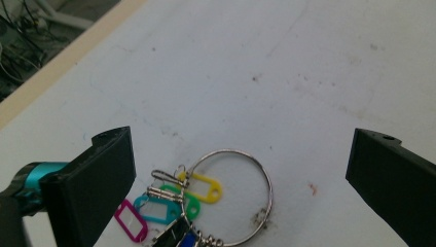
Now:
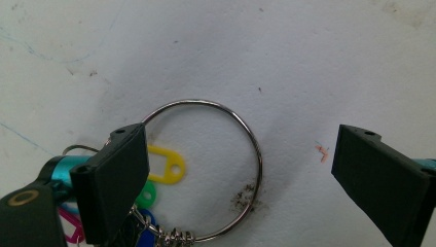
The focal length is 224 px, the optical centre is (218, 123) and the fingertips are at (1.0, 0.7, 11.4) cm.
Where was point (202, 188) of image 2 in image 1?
[231, 208]
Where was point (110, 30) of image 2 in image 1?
[189, 113]
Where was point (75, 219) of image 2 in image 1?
[141, 221]
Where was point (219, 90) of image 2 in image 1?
[247, 146]
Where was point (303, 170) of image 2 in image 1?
[301, 200]
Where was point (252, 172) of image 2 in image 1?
[266, 199]
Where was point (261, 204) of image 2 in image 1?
[272, 223]
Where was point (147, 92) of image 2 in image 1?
[204, 145]
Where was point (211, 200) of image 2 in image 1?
[236, 217]
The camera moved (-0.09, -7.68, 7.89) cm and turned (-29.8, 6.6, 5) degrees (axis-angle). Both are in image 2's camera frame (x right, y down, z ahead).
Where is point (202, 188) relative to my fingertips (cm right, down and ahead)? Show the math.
Same point in image 1: (231, 208)
Lens distortion: small
Without the rotation = (231, 208) rotated by (29.8, -6.6, -5) degrees = (207, 87)
Parallax in y = 87 − 188 = -101 px
Pixels from centre = 87 − 123 = -36 px
Depth = (focal length × move down − pixels from centre × move ahead) / parallax = (224 × (-7.68) − (-36) × 7.89) / (-101) = (-1720.32 − (-284.04)) / (-101) = -1436.28 / (-101) = 14.2 cm
Right of the camera = (x − centre x) × depth / focal length = (202 − 218) × 14.2 / 224 = -1.0 cm
Down from the camera = (y − centre y) × depth / focal length = (188 − 123) × 14.2 / 224 = 4.1 cm
From the fingertips = (right, down, depth) − fingertips = (-1.0, 4.1, 14.2) − (1.0, 0.7, 11.4) = (-2.0, 3.4, 2.8) cm
Between the fingers? no
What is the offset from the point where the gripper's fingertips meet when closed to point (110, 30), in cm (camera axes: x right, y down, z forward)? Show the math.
Same point in image 1: (189, 113)
Lens distortion: small
Without the rotation = (189, 113) rotated by (29.8, -6.6, -5) degrees = (147, -16)
Parallax in y = -16 − 30 = -46 px
Pixels from centre = -16 − 123 = -139 px
Depth = (focal length × move down − pixels from centre × move ahead) / parallax = (224 × (-7.68) − (-139) × 7.89) / (-46) = (-1720.32 − (-1096.71)) / (-46) = -623.61 / (-46) = 13.6 cm
Right of the camera = (x − centre x) × depth / focal length = (110 − 218) × 13.6 / 224 = -6.6 cm
Down from the camera = (y − centre y) × depth / focal length = (30 − 123) × 13.6 / 224 = -5.6 cm
From the fingertips = (right, down, depth) − fingertips = (-6.6, -5.6, 13.6) − (1.0, 0.7, 11.4) = (-7.6, -6.3, 2.2) cm
Between the fingers? no
